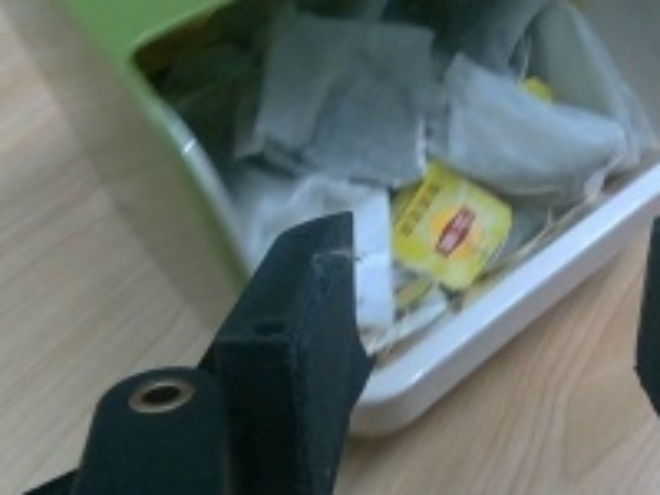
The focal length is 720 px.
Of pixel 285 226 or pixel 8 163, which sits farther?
pixel 8 163

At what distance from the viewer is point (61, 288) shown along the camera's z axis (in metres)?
0.250

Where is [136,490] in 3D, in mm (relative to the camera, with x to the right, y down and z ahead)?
(-16, 20, 61)

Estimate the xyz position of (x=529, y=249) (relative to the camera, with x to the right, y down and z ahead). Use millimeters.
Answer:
(57, 0, 199)

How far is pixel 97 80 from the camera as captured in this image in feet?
0.415

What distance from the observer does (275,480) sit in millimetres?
79

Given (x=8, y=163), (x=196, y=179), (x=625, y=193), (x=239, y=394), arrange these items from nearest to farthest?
(x=239, y=394) < (x=196, y=179) < (x=625, y=193) < (x=8, y=163)

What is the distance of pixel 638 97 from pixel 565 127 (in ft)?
0.103

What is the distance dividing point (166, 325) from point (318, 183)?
3.56 inches

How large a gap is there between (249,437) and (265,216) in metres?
0.093

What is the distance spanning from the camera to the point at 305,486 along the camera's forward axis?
7.9 centimetres

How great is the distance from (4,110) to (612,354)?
0.835 feet

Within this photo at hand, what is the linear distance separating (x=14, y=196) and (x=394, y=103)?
6.41 inches

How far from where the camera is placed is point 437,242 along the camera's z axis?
19.3cm

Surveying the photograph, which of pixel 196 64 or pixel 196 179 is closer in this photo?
pixel 196 179

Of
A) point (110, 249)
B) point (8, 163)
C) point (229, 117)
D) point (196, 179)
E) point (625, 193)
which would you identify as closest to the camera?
point (196, 179)

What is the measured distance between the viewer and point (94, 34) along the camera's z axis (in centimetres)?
10.9

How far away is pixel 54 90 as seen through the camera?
21.8 cm

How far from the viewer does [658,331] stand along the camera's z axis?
9.4 cm

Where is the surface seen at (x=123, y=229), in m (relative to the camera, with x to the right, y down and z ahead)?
(-0.070, -0.006, 0.262)

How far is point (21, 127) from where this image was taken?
11.93 inches

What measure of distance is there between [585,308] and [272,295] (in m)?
0.157

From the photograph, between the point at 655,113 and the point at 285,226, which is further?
the point at 655,113
